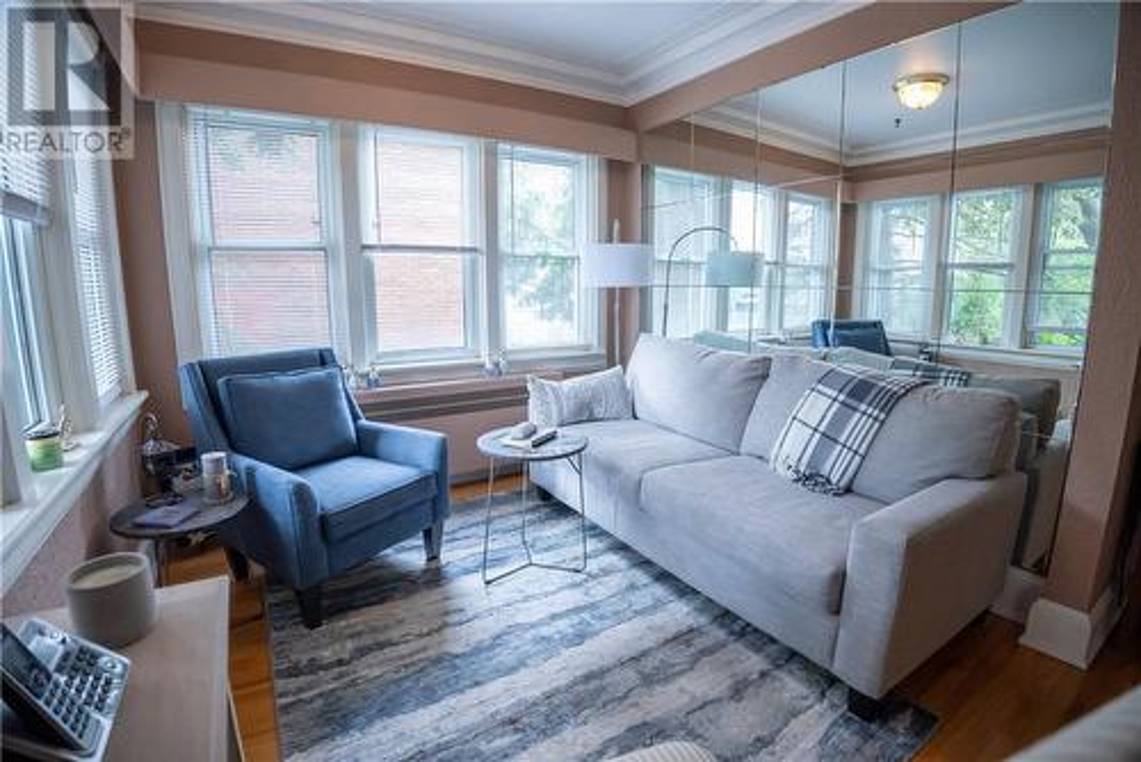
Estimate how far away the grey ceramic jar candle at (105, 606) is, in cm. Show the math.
Opposite edges: (114, 552), (114, 649)
Actual span ≈ 17.6 cm
Span in the image = 649 - 552 = 97 px
Focal length ≈ 580 px
Distance from the camera = focal length · actual span / span in the image = 580 · 17.6 / 97 = 105.2 cm
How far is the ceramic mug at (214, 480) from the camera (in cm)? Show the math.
Opposite edges: (215, 451), (217, 502)
Actual span ≈ 18.9 cm
Span in the image = √((217 - 215)² + (502 - 451)²) = 51 px
Distance from the camera = focal length · actual span / span in the image = 580 · 18.9 / 51 = 214.9 cm
